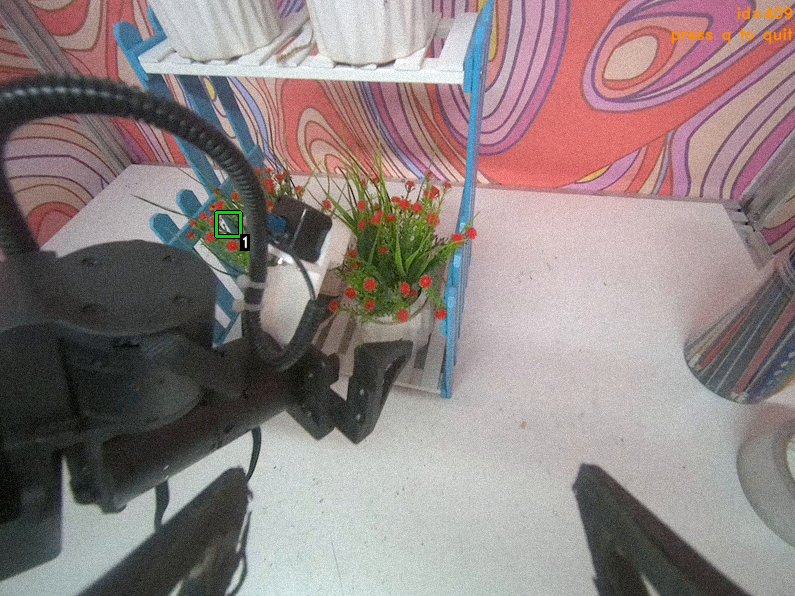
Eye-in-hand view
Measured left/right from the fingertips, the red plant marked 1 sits 22.0 cm to the left.
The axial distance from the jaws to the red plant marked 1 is 31.4 cm.
